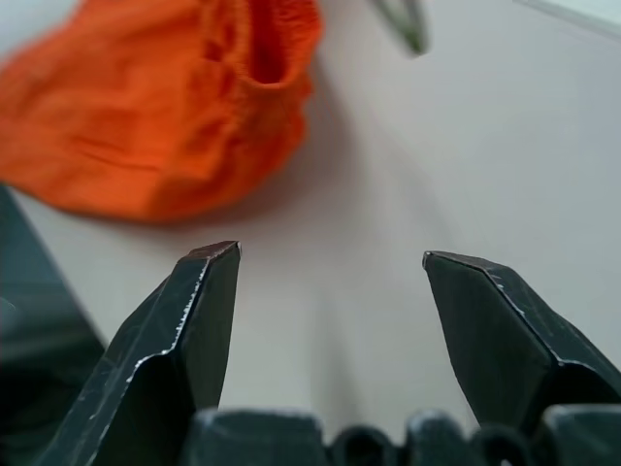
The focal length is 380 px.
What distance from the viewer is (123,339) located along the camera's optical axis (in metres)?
0.059

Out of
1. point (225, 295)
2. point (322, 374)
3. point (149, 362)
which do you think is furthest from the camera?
point (322, 374)

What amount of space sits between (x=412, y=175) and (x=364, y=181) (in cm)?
2.7

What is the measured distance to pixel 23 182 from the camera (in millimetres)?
240

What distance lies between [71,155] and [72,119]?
0.037 m

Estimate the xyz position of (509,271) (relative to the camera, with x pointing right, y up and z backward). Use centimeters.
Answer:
(3.9, -0.8, -7.3)

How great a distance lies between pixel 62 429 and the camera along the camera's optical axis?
5.3cm

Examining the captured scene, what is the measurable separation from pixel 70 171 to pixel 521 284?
259mm

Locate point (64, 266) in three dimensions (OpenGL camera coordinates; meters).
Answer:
(-0.134, -0.019, -0.212)

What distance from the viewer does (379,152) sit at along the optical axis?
0.724 ft

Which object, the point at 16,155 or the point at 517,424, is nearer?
the point at 517,424

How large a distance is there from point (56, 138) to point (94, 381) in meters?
0.263

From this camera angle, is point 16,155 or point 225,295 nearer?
point 225,295

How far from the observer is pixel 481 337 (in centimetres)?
7.3

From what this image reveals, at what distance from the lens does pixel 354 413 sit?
0.492 feet

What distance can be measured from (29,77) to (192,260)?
321 millimetres

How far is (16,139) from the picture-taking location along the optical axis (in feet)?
0.869

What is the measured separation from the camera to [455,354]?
0.279ft

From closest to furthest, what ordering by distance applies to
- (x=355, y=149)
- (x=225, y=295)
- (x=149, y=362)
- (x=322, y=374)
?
(x=149, y=362) < (x=225, y=295) < (x=322, y=374) < (x=355, y=149)

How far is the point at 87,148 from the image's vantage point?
0.824 feet

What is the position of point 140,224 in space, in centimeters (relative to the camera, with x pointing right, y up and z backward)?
(-9.4, 0.4, -21.7)

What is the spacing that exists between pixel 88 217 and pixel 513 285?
23.2cm

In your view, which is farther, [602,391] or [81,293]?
[81,293]
